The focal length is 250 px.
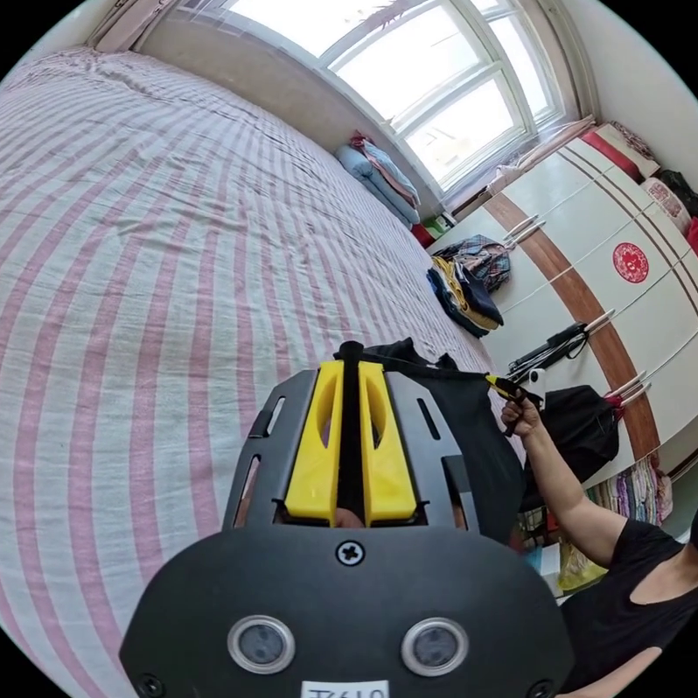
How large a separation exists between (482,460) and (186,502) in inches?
18.07

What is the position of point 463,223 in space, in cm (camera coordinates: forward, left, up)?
(198.6, -105.5, 116.6)

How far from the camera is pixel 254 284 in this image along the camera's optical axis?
0.794ft

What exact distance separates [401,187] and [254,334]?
1588 millimetres

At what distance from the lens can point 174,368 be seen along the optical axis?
0.140 meters

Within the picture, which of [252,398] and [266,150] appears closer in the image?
[252,398]

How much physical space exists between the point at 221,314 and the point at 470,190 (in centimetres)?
283.6

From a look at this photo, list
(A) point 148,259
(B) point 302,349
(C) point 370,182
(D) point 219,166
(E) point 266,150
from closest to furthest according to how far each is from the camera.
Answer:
(A) point 148,259
(B) point 302,349
(D) point 219,166
(E) point 266,150
(C) point 370,182

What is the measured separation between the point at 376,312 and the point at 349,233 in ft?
0.867

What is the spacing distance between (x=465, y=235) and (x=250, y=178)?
6.924ft

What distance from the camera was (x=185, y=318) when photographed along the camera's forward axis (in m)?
0.163

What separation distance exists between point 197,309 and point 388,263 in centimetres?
58.0

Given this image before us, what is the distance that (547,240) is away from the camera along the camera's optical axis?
1.455 metres

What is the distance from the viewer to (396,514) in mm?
58

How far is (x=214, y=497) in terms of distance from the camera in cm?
11.4

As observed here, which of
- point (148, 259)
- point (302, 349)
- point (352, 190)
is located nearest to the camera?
point (148, 259)

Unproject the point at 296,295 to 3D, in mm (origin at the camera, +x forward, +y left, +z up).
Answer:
(284, 62, 64)

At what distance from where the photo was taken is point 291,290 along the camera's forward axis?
0.281 m

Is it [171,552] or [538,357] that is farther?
[538,357]

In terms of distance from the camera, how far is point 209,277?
20.0 centimetres

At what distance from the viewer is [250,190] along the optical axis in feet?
1.155

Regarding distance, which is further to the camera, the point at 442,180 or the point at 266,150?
the point at 442,180

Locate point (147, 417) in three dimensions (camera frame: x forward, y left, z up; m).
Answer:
(0.112, 0.118, -0.039)
